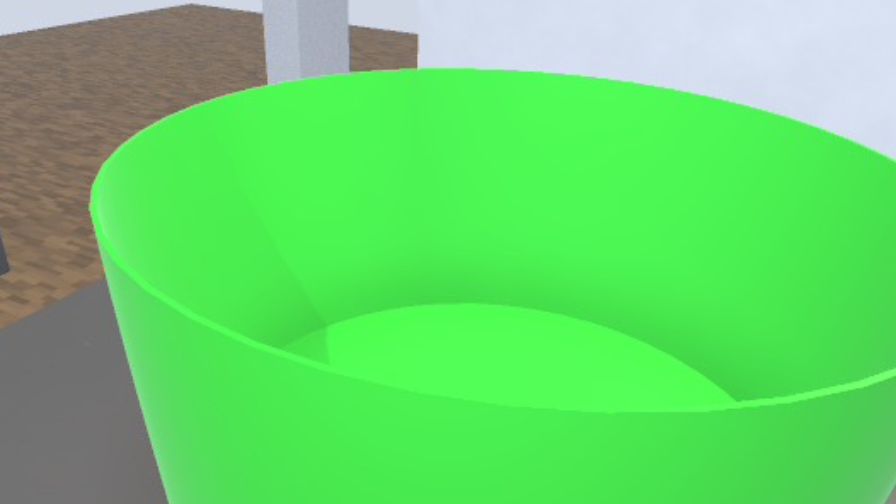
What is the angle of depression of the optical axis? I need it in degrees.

26

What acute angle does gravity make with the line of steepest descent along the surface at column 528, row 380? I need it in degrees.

90

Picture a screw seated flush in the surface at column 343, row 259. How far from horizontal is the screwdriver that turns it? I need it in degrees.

4

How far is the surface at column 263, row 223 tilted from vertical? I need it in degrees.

3

